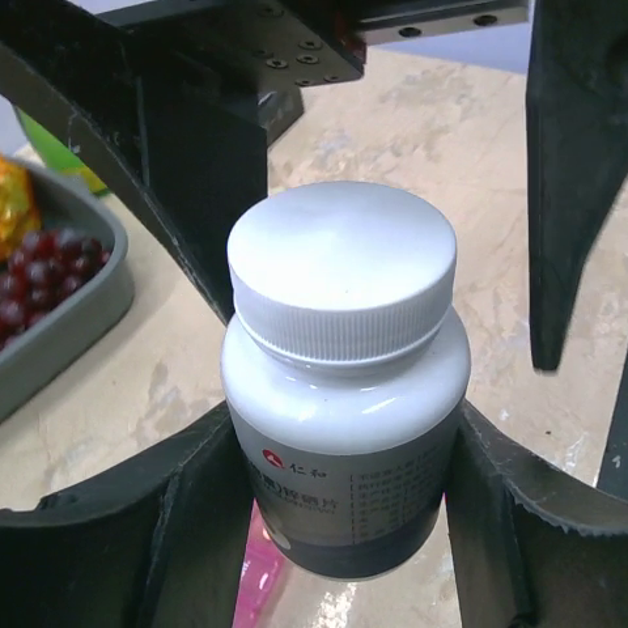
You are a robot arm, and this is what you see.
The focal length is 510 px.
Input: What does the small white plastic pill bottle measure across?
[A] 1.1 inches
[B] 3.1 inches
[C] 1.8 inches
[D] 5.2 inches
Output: [C] 1.8 inches
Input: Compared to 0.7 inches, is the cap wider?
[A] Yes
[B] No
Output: [A] Yes
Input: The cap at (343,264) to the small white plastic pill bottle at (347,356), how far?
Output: 0.6 inches
